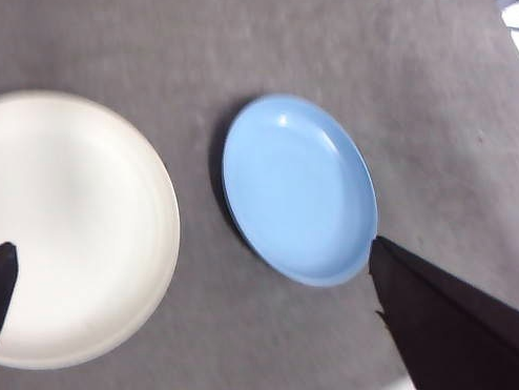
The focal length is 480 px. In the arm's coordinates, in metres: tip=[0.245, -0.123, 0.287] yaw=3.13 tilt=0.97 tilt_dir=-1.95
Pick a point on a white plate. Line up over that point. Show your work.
White plate: pixel (44, 171)
Spot straight below the gripper: (19, 350)
Error right in the image ≈ -0.004 m
Error up in the image ≈ 0.133 m
Image right, in the arm's axes = (cos(yaw), sin(yaw)) = (cos(3.13), sin(3.13)) = (-1.000, 0.012)
Image up, in the arm's axes = (-sin(yaw), cos(yaw)) = (-0.012, -1.000)
Move = error right * image right + error up * image up = -0.004 * (-1.000, 0.012) + 0.133 * (-0.012, -1.000) = (0.002, -0.133) m
New position = tip + move = (0.245, -0.123) + (0.002, -0.133) = (0.247, -0.256) m
Length of the move = sqrt(0.002^2 + (-0.133)^2) = 0.133 m
Lined up before the move (within 0.02 m)? 0.133 >= 0.02, so no
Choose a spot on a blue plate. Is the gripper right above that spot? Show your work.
Blue plate: pixel (296, 177)
Spot straight below the gripper: (19, 350)
Error right in the image ≈ 0.253 m
Error up in the image ≈ 0.181 m
Image right, in the arm's axes = (cos(yaw), sin(yaw)) = (cos(3.13), sin(3.13)) = (-1.000, 0.012)
Image up, in the arm's axes = (-sin(yaw), cos(yaw)) = (-0.012, -1.000)
Move = error right * image right + error up * image up = 0.253 * (-1.000, 0.012) + 0.181 * (-0.012, -1.000) = (-0.255, -0.178) m
New position = tip + move = (0.245, -0.123) + (-0.255, -0.178) = (-0.010, -0.301) m
Length of the move = sqrt((-0.255)^2 + (-0.178)^2) = 0.311 m
Lined up (within 0.02 m)? 0.311 >= 0.02, so no
